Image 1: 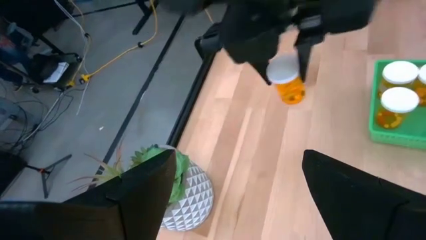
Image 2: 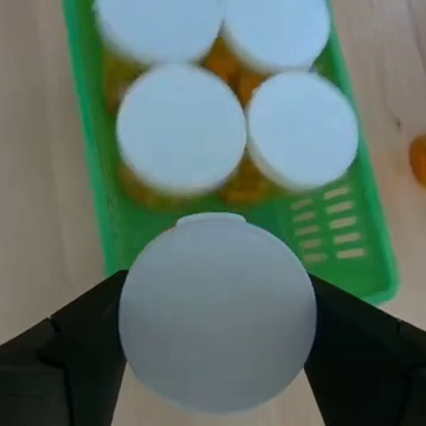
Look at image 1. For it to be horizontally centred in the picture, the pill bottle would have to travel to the left.
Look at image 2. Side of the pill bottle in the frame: right.
